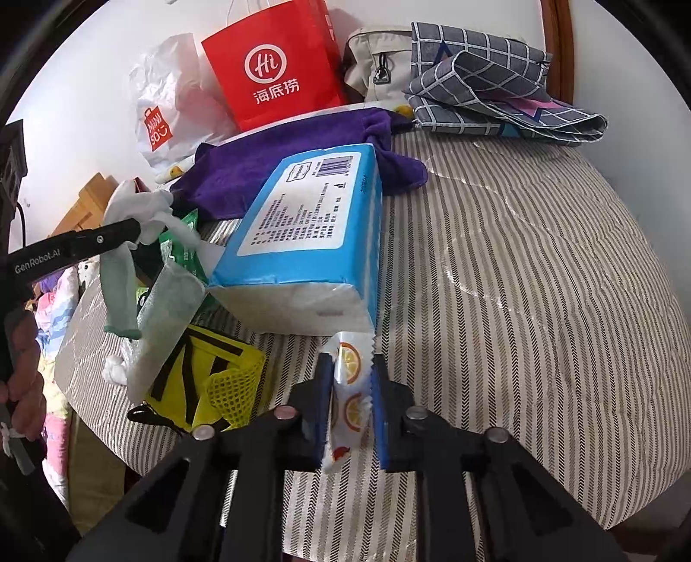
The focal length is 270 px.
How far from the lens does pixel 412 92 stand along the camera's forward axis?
0.294 m

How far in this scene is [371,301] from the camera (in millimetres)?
154

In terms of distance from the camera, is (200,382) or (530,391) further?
(200,382)

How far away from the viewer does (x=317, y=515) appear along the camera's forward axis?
0.108 meters

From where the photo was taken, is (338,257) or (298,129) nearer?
(338,257)

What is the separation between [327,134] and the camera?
35.9cm

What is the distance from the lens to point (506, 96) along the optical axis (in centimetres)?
24.0

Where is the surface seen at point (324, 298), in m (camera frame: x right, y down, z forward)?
(-0.013, 0.003, 0.132)

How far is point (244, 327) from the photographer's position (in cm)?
19.0

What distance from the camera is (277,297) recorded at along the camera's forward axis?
0.136 m

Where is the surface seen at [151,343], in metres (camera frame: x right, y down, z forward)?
(-0.135, 0.033, 0.141)

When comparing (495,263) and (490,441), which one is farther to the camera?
(495,263)

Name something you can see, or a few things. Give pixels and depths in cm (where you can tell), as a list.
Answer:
- small fruit-print packet (350, 402): 10.8 cm
- yellow mesh pouch (207, 381)
- glove (130, 212): 13.8 cm
- blue tissue pack (311, 225): 14.5 cm

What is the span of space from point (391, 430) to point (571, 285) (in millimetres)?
180

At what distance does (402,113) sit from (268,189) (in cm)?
29.2

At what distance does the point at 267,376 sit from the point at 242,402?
2.8cm

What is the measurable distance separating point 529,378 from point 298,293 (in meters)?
0.142

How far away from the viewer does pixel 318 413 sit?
3.06 inches
